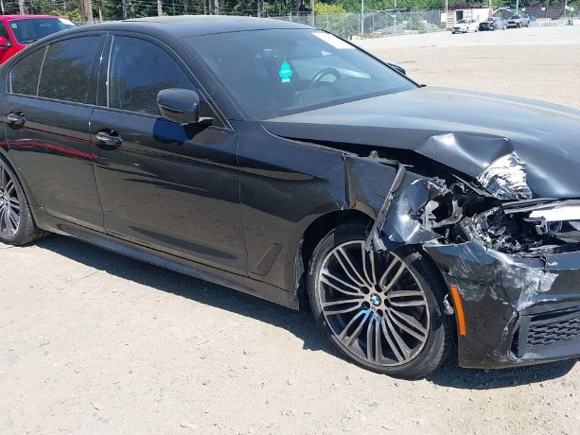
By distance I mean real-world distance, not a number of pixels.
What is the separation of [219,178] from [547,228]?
1774mm

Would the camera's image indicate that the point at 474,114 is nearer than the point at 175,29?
Yes

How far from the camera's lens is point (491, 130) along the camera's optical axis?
10.1 ft

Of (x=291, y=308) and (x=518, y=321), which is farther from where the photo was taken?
(x=291, y=308)

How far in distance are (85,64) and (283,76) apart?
1.50 meters

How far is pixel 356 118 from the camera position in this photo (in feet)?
11.2

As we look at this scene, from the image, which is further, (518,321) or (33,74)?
(33,74)

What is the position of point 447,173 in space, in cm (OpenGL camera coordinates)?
(73, 20, -295)

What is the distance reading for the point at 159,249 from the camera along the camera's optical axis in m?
4.16

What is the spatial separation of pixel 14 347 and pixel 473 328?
2.63 metres

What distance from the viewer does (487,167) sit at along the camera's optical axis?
9.44 ft

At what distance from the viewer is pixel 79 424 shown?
3.11 metres

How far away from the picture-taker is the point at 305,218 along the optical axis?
10.7 feet

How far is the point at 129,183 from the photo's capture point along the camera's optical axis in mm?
4158

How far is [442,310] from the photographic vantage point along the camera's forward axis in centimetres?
292

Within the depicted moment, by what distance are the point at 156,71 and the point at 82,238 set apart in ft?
4.76

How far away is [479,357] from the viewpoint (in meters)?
2.87

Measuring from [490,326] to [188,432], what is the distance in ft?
4.70

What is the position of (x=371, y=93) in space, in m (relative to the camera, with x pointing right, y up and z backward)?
(0.54, 0.83, -4.22)

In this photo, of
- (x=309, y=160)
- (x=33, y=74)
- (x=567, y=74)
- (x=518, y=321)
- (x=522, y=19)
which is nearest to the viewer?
(x=518, y=321)

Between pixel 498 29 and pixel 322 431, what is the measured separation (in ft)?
240

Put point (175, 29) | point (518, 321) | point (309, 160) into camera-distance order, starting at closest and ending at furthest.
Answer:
point (518, 321) < point (309, 160) < point (175, 29)

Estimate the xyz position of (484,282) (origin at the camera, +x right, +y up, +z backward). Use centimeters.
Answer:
(84, -28, -273)
